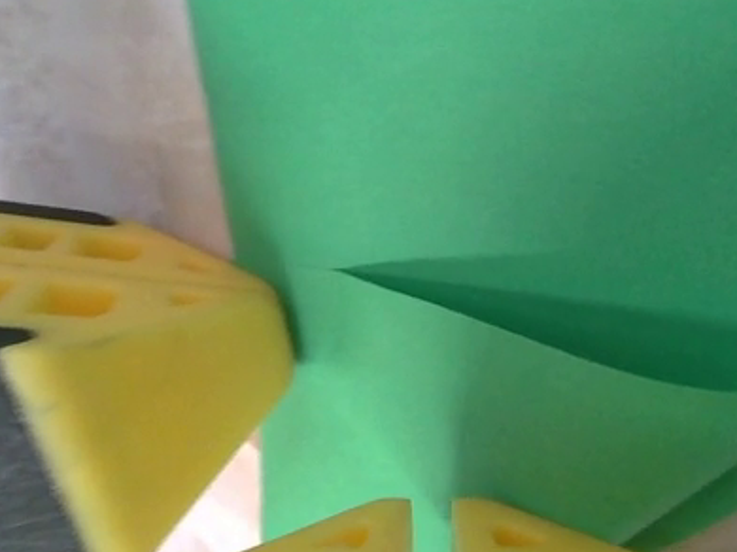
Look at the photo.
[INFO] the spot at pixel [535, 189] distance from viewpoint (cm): 7.8
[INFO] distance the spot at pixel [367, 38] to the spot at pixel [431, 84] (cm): 1.1
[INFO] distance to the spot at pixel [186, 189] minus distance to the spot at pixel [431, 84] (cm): 4.1
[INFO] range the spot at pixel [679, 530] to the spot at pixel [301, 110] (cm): 6.9
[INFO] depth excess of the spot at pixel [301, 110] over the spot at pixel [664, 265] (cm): 3.0
